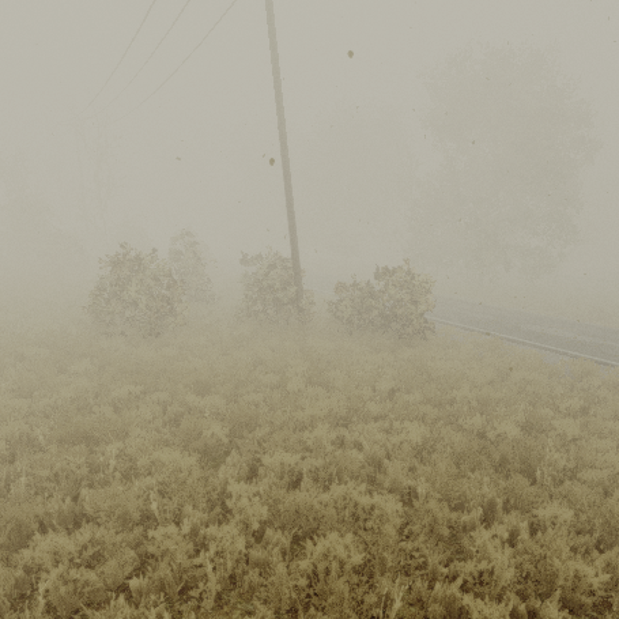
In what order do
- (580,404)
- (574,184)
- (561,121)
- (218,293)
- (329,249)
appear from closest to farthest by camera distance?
(580,404) < (218,293) < (561,121) < (574,184) < (329,249)

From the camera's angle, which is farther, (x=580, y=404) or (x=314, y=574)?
(x=580, y=404)

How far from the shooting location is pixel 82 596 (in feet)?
14.3

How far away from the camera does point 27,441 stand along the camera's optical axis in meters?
7.57

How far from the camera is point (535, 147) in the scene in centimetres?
2677

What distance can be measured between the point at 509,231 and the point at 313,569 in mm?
30849

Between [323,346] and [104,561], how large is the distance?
945 centimetres

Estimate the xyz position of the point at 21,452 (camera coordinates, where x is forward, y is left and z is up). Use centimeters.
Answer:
(733, 463, -235)

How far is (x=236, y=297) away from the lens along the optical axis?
72.5 ft

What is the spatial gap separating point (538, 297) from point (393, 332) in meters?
17.5

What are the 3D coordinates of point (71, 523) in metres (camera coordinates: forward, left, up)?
(5.66, 3.04, -2.77)

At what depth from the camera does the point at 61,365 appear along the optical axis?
11.0 m

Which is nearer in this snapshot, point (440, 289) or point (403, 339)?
point (403, 339)

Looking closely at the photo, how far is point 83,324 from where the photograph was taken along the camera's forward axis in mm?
14513

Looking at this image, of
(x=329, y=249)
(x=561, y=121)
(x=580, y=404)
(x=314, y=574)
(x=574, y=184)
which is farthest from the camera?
(x=329, y=249)

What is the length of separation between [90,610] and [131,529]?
1333 millimetres

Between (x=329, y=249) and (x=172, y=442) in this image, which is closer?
(x=172, y=442)

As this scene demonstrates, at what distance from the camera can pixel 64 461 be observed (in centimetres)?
614

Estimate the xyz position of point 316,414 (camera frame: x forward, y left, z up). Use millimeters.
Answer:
(7921, -145, -1962)

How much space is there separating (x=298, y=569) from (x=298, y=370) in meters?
6.40
